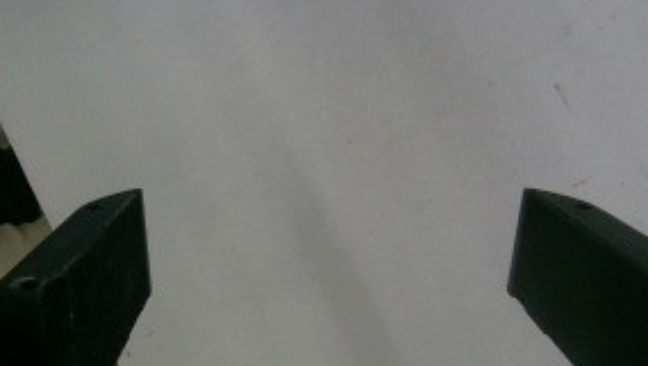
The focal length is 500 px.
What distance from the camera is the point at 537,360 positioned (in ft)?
0.73

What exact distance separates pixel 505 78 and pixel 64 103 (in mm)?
208

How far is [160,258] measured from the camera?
0.22m

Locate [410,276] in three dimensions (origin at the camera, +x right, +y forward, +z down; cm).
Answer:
(3.8, 22.6, 4.2)

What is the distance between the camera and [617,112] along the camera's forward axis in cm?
23.6

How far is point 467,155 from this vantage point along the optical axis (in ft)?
0.76

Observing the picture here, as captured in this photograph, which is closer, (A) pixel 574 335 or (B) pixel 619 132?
(A) pixel 574 335

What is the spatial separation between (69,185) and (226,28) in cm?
10.5

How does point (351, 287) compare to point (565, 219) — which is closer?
point (565, 219)

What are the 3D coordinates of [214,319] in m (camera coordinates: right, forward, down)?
(-0.050, 0.221, 0.062)

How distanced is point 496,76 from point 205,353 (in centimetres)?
18.4

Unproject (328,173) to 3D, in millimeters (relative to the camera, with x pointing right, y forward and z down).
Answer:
(2, 229, -4)

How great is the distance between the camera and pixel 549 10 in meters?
0.24

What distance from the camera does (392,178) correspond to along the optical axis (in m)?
0.23

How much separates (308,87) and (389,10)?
2.11 inches

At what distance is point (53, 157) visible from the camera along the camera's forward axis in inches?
8.87

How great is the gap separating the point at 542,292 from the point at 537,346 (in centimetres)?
15.0

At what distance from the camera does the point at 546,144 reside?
234 millimetres

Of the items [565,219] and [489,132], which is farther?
[489,132]

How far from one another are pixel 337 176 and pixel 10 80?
16.5 centimetres

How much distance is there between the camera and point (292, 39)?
235mm
